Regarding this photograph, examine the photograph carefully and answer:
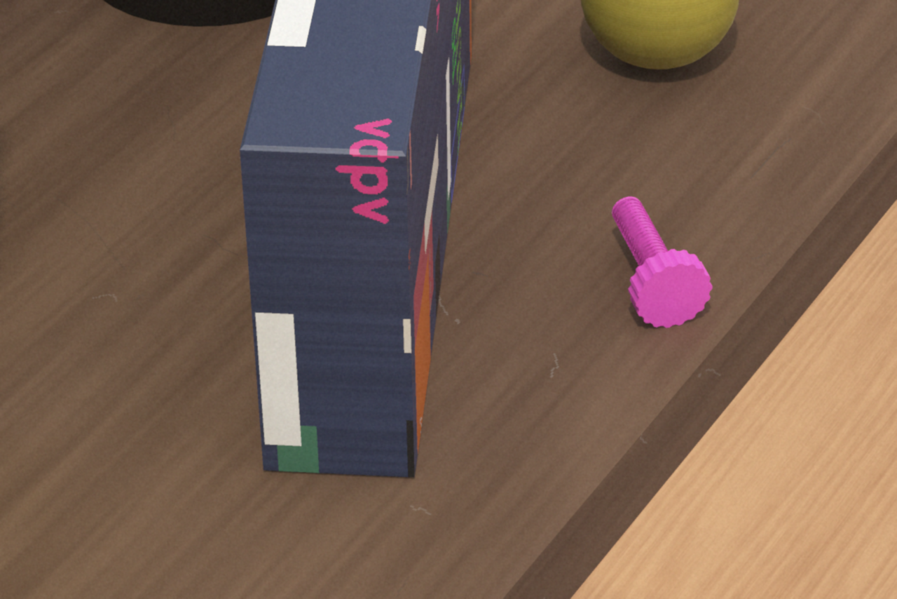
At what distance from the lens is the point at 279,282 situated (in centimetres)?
59.6

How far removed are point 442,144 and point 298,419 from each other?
86mm

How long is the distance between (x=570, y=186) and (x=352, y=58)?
12.8cm

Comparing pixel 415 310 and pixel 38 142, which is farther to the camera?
pixel 38 142

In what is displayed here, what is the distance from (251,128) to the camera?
57.9 centimetres

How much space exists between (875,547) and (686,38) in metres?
0.914

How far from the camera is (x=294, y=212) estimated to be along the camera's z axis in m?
0.583

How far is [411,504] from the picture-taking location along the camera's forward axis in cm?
62.2

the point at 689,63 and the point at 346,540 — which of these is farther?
the point at 689,63

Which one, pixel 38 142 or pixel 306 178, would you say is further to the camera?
pixel 38 142

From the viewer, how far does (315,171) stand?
0.576 m

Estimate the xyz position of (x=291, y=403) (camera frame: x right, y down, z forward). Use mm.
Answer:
(-35, 23, 617)

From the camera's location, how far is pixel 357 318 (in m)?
0.600

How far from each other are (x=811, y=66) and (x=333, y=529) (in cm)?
21.7

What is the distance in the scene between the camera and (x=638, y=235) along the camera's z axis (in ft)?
2.221

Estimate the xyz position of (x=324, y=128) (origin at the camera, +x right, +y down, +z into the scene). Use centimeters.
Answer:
(-2.6, -3.5, 57.8)

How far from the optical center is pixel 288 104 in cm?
58.5
